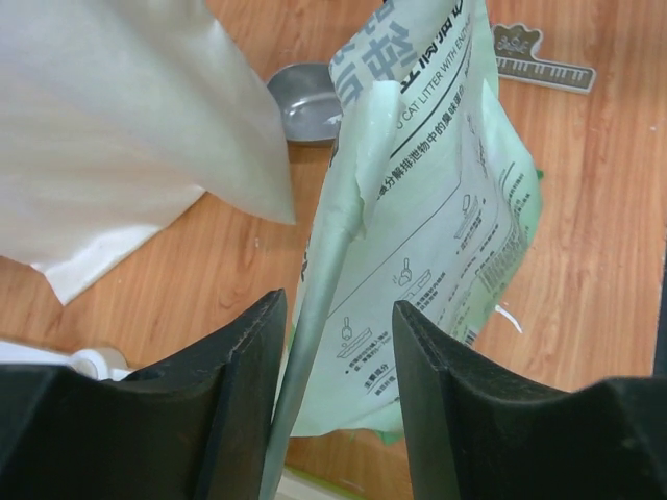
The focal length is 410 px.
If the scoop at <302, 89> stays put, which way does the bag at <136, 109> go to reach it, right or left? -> Right.
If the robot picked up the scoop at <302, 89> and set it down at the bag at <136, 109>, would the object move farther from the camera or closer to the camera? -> Closer.
